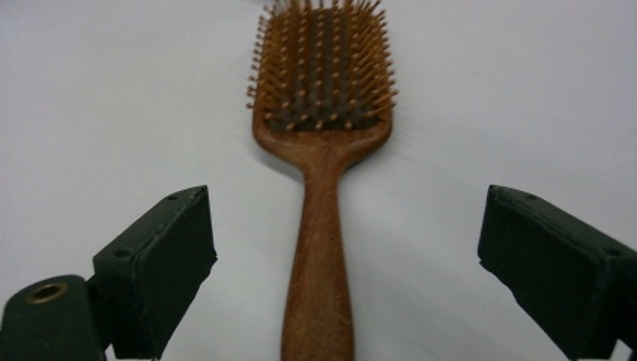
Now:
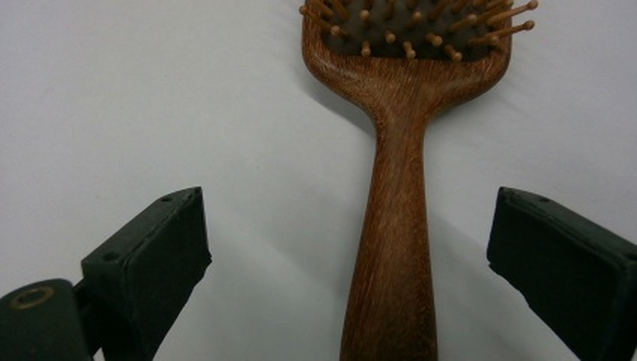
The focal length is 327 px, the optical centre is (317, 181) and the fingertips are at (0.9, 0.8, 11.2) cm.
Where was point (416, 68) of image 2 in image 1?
[328, 136]
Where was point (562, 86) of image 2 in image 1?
[437, 141]
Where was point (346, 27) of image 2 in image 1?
[278, 114]
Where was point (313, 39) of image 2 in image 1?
[258, 123]
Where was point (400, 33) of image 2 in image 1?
[314, 115]
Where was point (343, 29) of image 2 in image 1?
[275, 115]
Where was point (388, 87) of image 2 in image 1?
[310, 150]
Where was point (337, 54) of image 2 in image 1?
[275, 132]
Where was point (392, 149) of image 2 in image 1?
[314, 189]
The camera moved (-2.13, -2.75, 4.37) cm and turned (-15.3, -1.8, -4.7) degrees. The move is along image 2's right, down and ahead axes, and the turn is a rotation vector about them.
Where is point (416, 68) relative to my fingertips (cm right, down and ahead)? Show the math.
Match in image 1: (328, 136)
Lens distortion: small
Corrected for the turn = (328, 136) rotated by (15.3, 1.8, 4.7) degrees = (347, 43)
Parallax in x = 347 - 416 = -69 px
Pixels from centre = 347 - 317 = 30 px
Depth = (focal length × move right - pixels from centre × move ahead) / parallax = (327 × (-2.13) - 30 × 4.37) / (-69) = (-696.51 - 131.1) / (-69) = -827.61 / (-69) = 12.0 cm
Right of the camera = (x - centre x) × depth / focal length = (416 - 317) × 12.0 / 327 = 3.6 cm
Down from the camera = (y - centre y) × depth / focal length = (68 - 181) × 12.0 / 327 = -4.1 cm
Offset = (right, down, depth) - fingertips = (3.6, -4.1, 12.0) - (0.9, 0.8, 11.2) = (2.7, -4.9, 0.8) cm
Would the fingertips close on that exact spot? no
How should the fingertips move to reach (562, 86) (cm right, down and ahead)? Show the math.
Match in image 1: (437, 141)
Lens distortion: small
Corrected for the turn = (437, 141) rotated by (15.3, 1.8, 4.7) degrees = (464, 58)
Parallax in x = 464 - 562 = -98 px
Pixels from centre = 464 - 317 = 147 px
Depth = (focal length × move right - pixels from centre × move ahead) / parallax = (327 × (-2.13) - 147 × 4.37) / (-98) = (-696.51 - 642.39) / (-98) = -1338.9 / (-98) = 13.7 cm
Right of the camera = (x - centre x) × depth / focal length = (562 - 317) × 13.7 / 327 = 10.3 cm
Down from the camera = (y - centre y) × depth / focal length = (86 - 181) × 13.7 / 327 = -4.0 cm
Offset = (right, down, depth) - fingertips = (10.3, -4.0, 13.7) - (0.9, 0.8, 11.2) = (9.4, -4.8, 2.5) cm
Would the fingertips close on that exact spot? no
